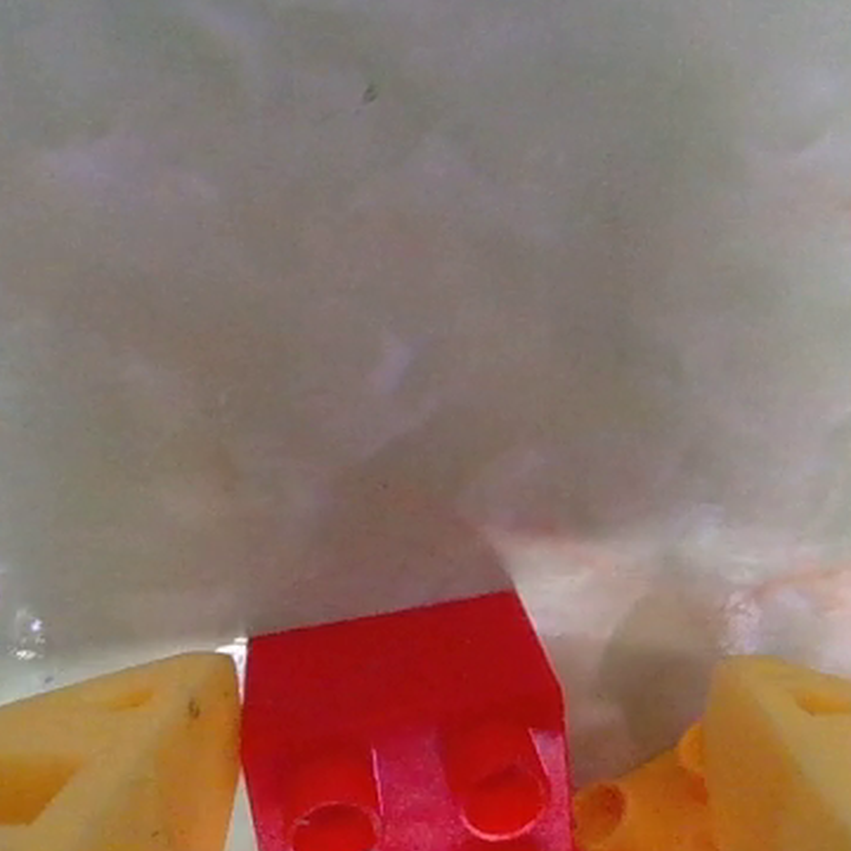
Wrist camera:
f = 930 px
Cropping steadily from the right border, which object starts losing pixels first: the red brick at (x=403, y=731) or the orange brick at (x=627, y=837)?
the orange brick
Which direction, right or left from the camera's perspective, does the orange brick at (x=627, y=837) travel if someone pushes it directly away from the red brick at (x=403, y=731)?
right
